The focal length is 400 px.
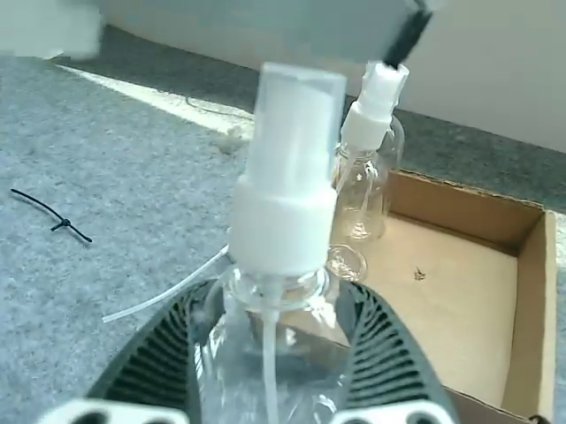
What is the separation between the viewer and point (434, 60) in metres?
0.42

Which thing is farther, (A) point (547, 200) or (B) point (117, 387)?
(A) point (547, 200)

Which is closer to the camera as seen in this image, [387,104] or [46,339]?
[387,104]

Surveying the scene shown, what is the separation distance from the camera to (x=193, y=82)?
1.686 feet

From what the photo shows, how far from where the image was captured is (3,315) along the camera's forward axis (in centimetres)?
25.7

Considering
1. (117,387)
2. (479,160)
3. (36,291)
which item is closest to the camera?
(117,387)

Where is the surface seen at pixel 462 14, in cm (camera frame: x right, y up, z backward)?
(16.2, 18.9, -38.0)

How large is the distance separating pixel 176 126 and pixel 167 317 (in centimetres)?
36.8

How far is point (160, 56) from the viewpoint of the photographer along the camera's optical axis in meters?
0.57

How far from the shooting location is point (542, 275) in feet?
0.78

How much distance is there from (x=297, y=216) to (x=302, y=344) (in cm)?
3.5

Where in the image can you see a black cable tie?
[66, 223]

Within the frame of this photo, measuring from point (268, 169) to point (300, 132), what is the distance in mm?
11

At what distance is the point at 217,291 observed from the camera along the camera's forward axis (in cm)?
10.7

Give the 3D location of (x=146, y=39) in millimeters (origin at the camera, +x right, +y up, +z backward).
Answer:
(-229, 271, -624)

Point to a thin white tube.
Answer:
[163,296]

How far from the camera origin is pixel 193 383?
87 millimetres

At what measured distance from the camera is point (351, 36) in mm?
83

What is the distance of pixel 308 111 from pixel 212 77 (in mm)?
481
